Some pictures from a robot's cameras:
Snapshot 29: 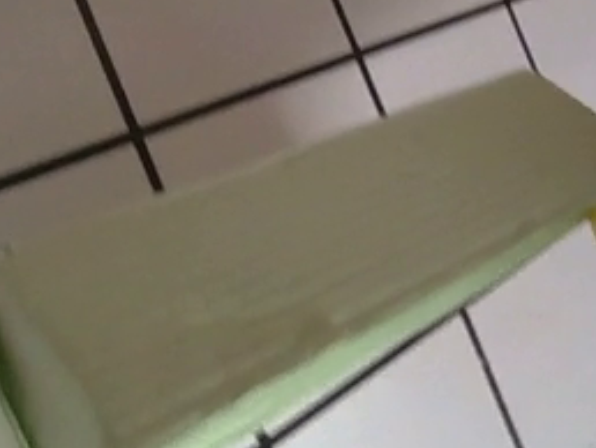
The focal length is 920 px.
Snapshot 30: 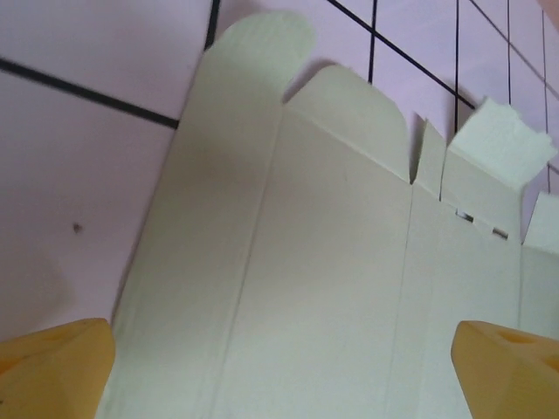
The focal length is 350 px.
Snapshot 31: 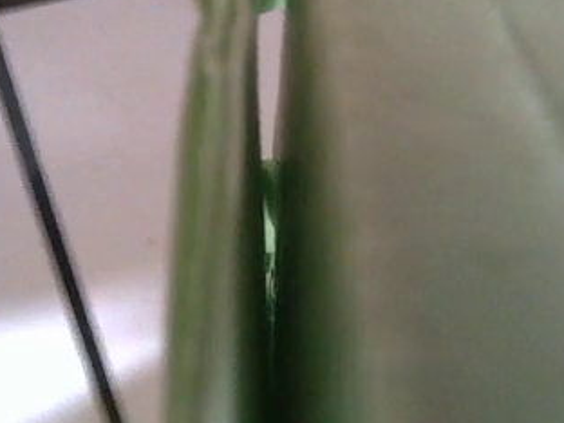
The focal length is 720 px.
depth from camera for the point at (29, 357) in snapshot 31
around 5.5 in
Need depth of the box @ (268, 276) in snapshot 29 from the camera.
around 5.9 in
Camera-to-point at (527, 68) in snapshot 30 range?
around 14.4 in
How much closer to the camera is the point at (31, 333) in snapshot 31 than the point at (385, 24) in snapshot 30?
3.1 in
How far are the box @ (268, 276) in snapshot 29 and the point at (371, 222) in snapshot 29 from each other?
around 1.0 in
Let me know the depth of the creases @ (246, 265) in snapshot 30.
around 5.7 in
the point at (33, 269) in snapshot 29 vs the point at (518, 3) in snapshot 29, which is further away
the point at (518, 3) in snapshot 29
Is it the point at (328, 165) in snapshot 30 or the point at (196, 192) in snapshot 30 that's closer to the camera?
the point at (196, 192) in snapshot 30
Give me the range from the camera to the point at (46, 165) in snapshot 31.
around 5.6 in
